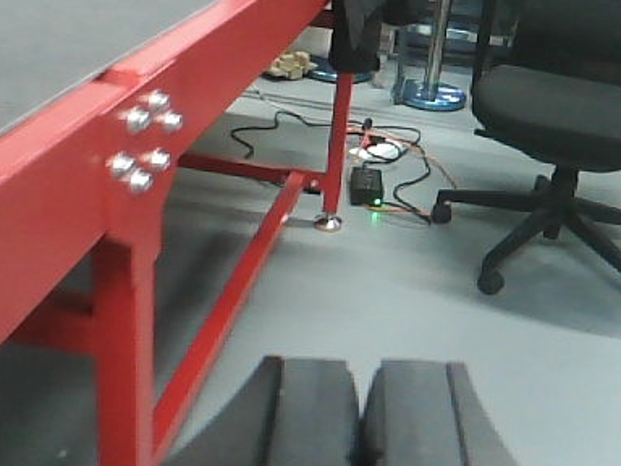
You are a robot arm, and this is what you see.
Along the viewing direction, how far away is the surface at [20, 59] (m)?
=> approximately 0.643 meters
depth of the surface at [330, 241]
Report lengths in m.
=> approximately 2.092 meters
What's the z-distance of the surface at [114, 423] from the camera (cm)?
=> approximately 73.6 centimeters
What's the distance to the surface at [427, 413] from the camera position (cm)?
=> approximately 10.1 centimeters
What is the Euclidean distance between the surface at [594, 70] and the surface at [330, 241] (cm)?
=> approximately 82.3 centimeters
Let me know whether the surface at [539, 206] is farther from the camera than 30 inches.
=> yes
